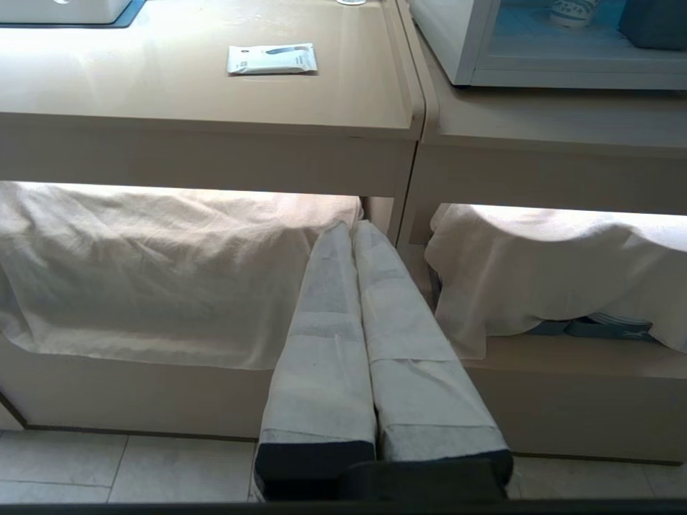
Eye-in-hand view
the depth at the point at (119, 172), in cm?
57.8 cm
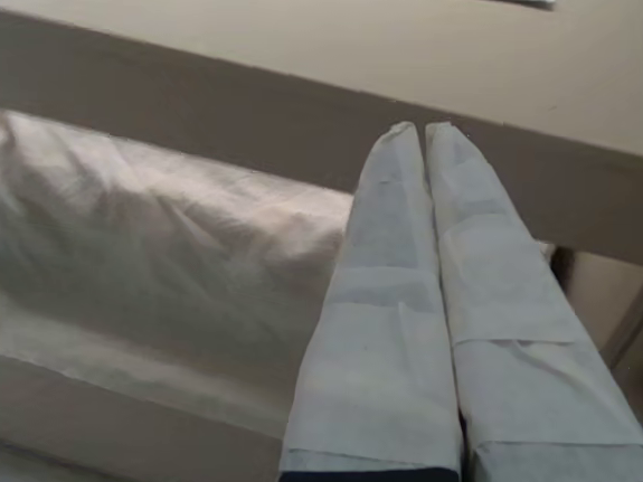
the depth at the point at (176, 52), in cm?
46.0 cm
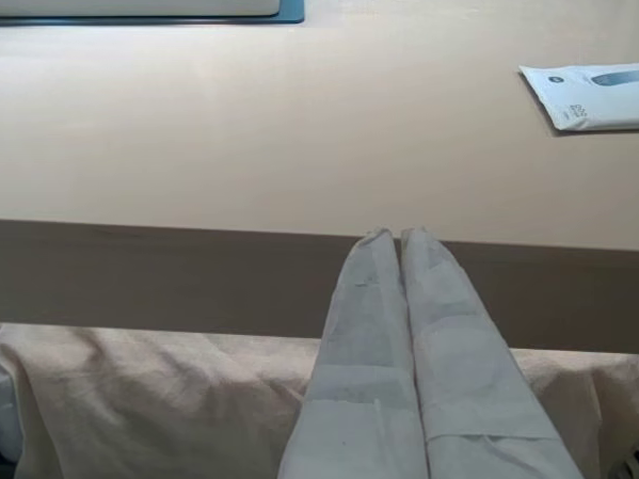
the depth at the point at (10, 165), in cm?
47.4 cm
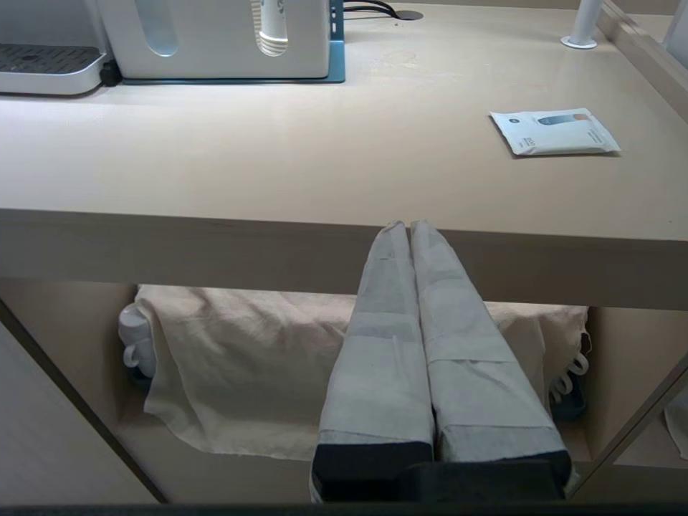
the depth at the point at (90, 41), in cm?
65.3 cm
